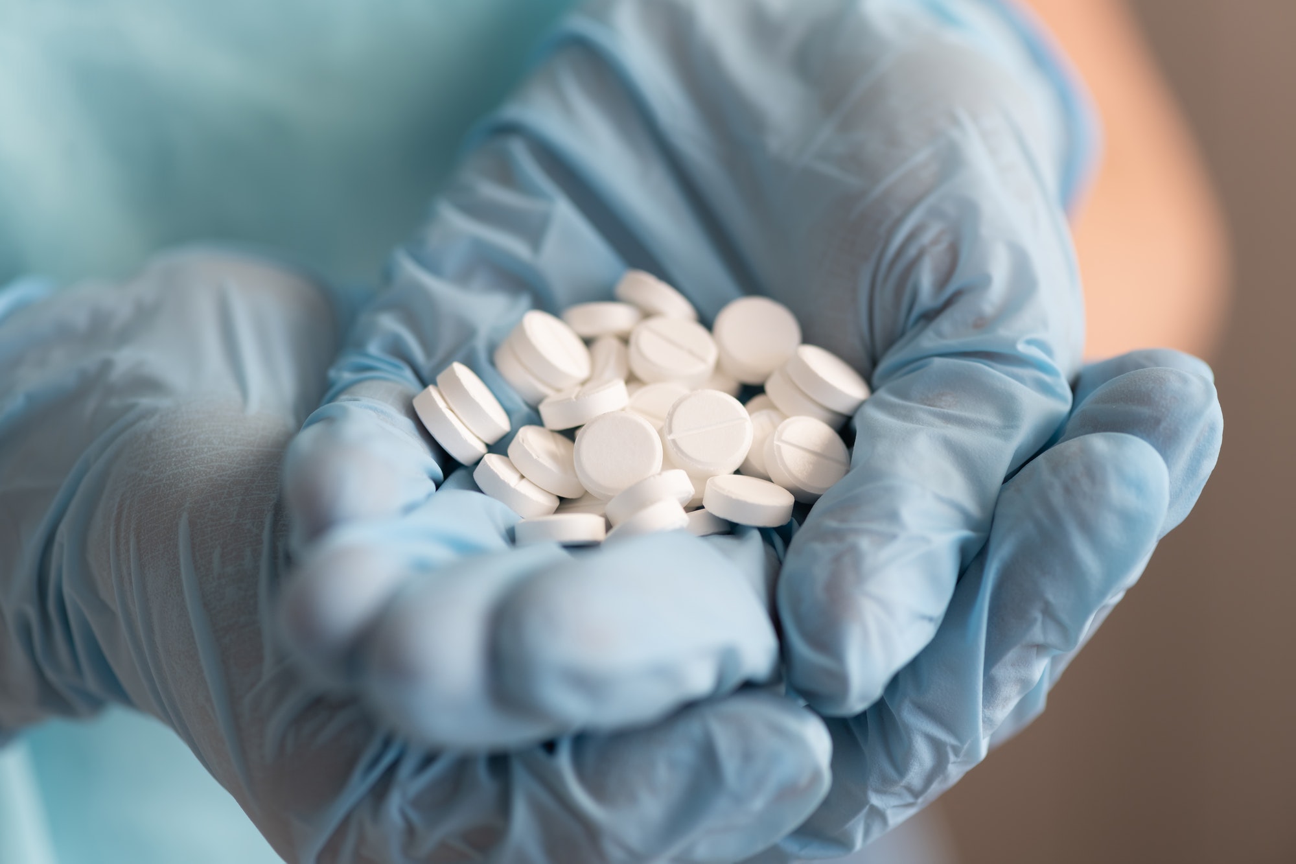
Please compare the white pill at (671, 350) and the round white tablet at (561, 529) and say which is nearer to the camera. The round white tablet
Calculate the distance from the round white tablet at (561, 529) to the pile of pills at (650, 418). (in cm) Roughly 2.2cm
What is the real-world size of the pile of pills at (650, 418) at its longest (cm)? Roughly 4.5cm
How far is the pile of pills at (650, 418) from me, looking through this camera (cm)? Roughly 11.9cm
